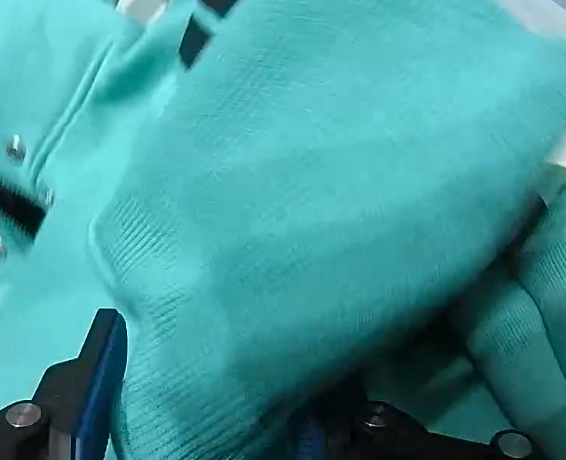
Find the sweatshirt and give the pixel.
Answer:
[4,360]

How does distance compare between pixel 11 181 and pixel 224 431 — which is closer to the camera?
pixel 224 431

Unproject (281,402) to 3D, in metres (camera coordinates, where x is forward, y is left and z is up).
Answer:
(0.085, -0.001, -0.032)

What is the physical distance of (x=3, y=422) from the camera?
6.4 cm

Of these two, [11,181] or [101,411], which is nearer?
[101,411]

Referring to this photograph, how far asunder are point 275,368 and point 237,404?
0.011 metres

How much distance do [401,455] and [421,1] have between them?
89mm

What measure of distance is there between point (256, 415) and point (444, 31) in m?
0.087

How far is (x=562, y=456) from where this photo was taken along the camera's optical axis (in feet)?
0.258

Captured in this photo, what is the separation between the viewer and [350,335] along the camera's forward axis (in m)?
0.082

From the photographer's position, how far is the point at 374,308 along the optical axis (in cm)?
8.2

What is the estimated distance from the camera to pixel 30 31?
0.734ft

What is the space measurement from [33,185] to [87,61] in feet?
0.264

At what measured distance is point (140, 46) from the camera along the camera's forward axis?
0.225m

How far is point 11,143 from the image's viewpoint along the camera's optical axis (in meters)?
0.243

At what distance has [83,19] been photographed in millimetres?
230

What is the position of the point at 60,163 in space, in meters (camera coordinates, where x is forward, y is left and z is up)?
(0.247, 0.126, 0.037)

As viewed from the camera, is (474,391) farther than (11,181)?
No
